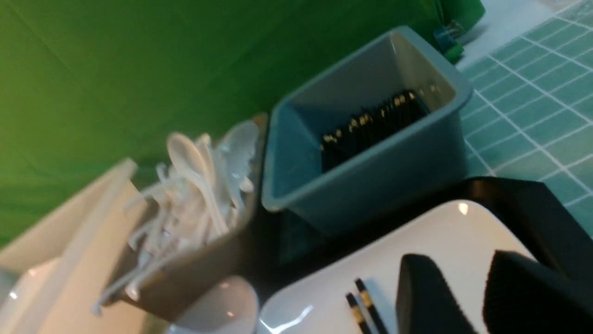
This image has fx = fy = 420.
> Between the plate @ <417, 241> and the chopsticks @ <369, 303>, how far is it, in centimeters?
6.9 centimeters
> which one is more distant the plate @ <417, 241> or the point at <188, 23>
the point at <188, 23>
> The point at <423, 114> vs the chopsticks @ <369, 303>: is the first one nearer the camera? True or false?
false
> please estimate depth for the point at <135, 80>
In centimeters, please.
67.9 centimeters
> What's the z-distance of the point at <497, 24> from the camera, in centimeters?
62.8 centimeters
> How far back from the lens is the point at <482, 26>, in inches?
25.6 inches
